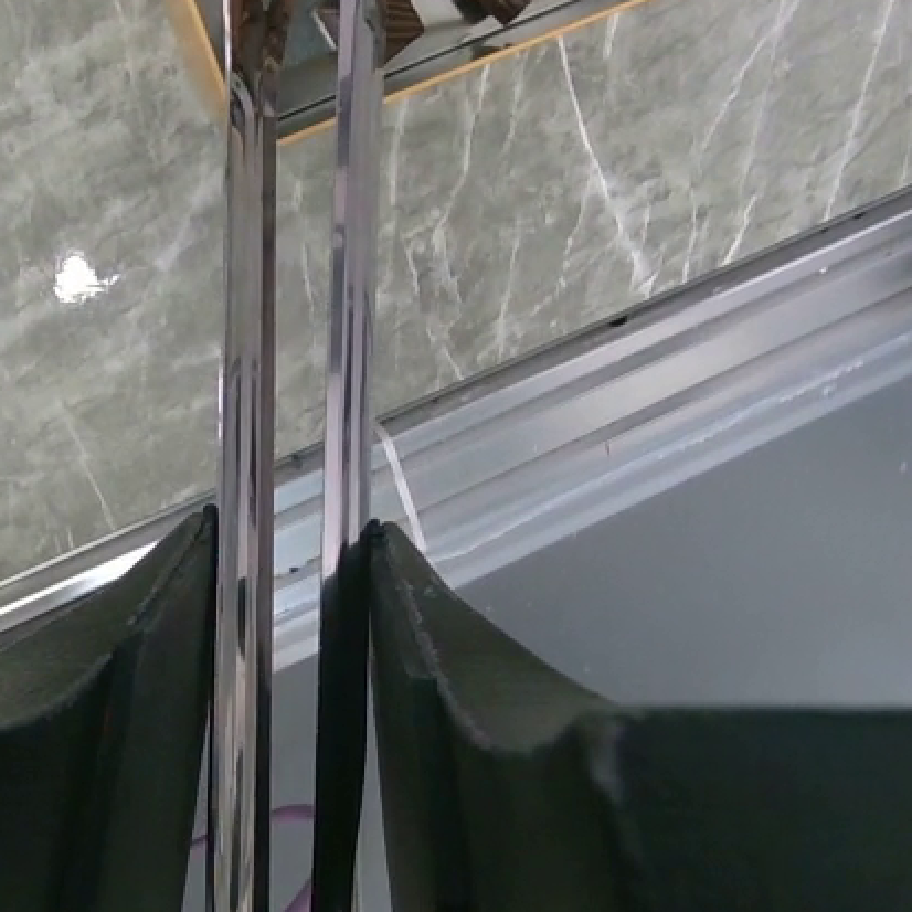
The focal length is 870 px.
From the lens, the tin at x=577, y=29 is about 0.316 m away.
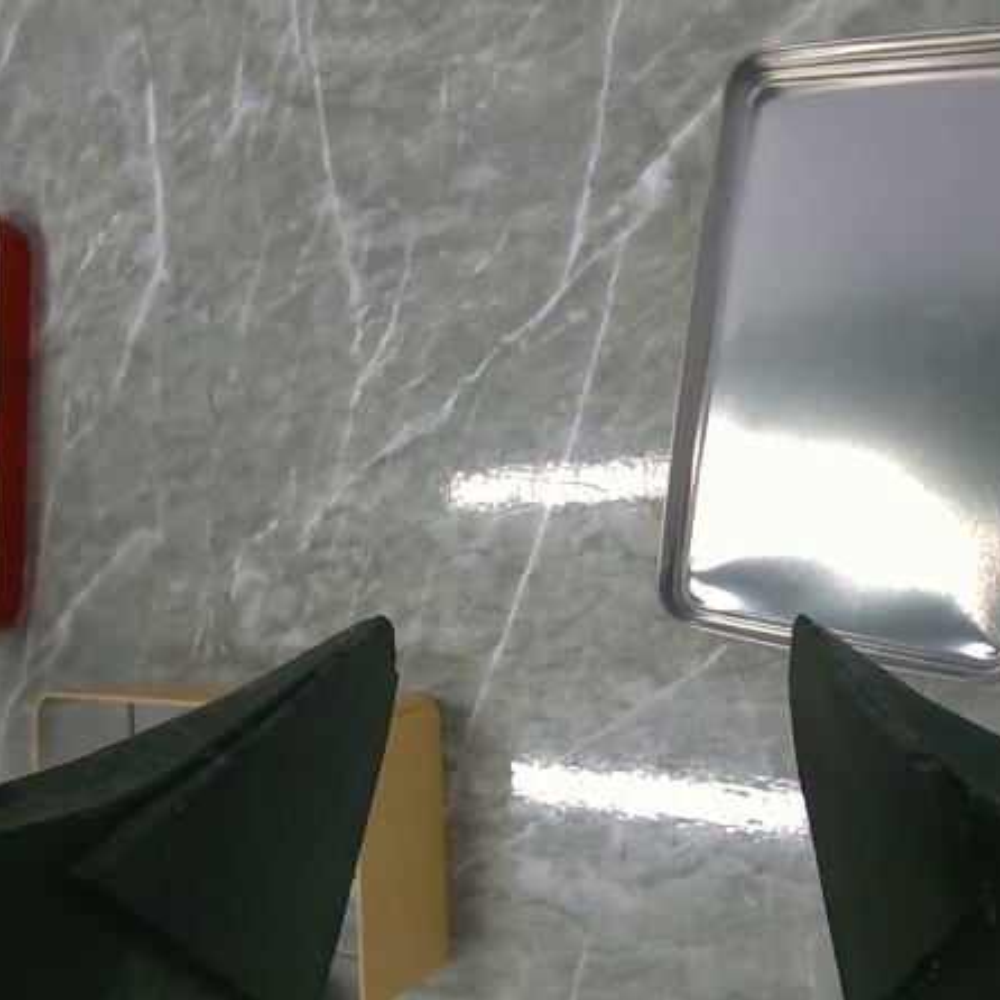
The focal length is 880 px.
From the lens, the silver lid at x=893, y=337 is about 0.282 m away.
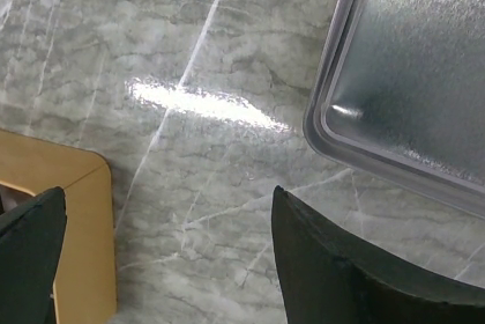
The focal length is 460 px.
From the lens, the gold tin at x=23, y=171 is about 0.226 m away.
